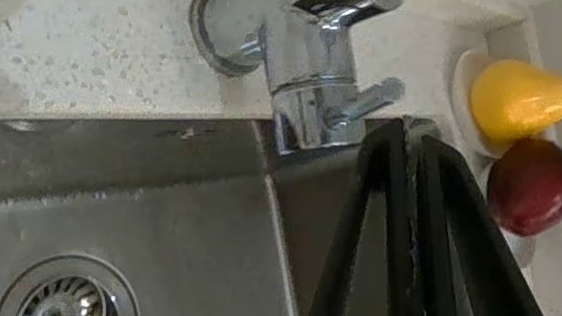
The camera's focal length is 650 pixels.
In camera coordinates, pixel x=176, y=313 has a depth of 589 mm.
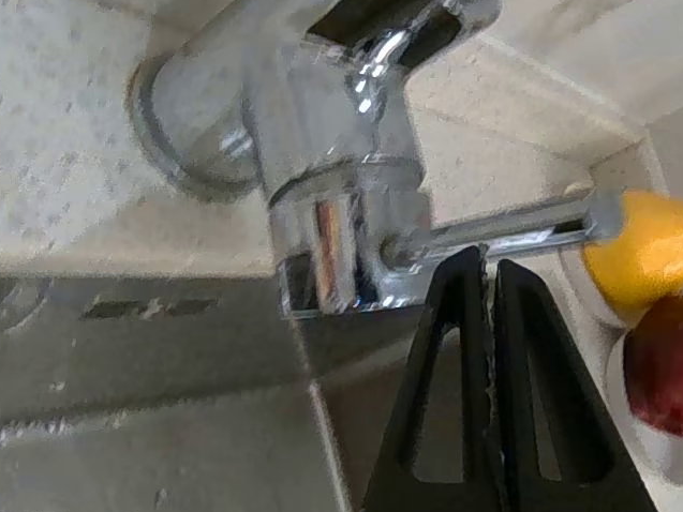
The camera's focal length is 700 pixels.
In camera coordinates, pixel x=83, y=39 has a depth of 237 mm.
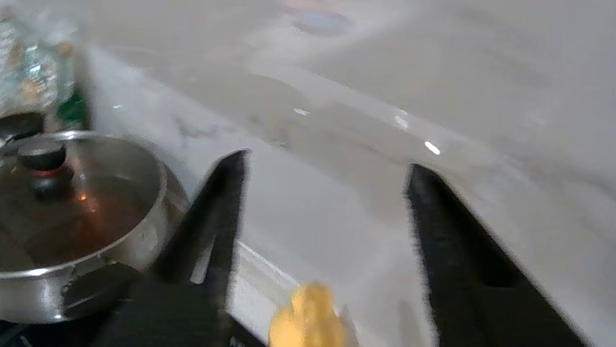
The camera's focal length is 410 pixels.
In camera coordinates, pixel x=578, y=98 has a depth of 276 mm.
